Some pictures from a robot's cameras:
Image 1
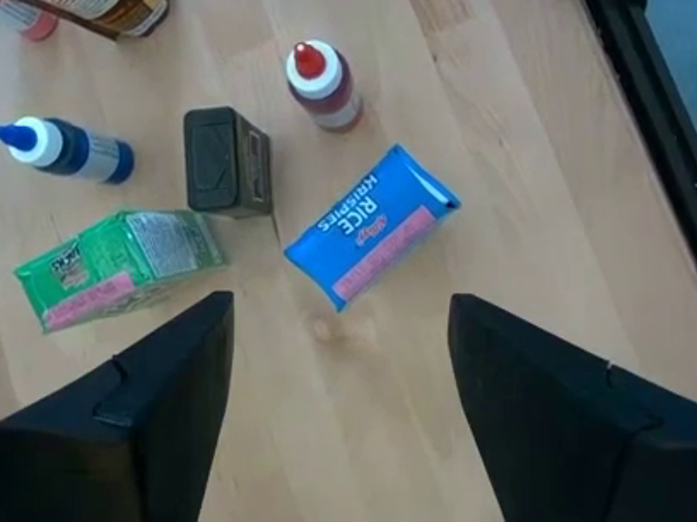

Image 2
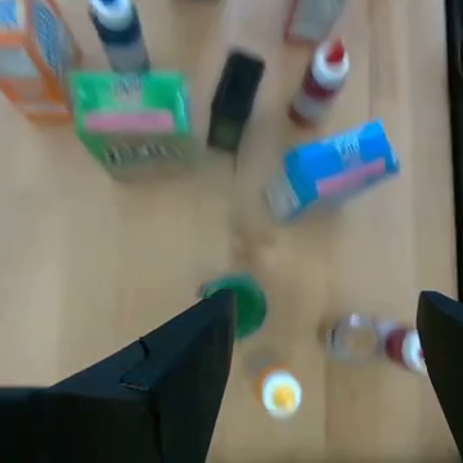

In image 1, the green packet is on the left.
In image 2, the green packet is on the left.
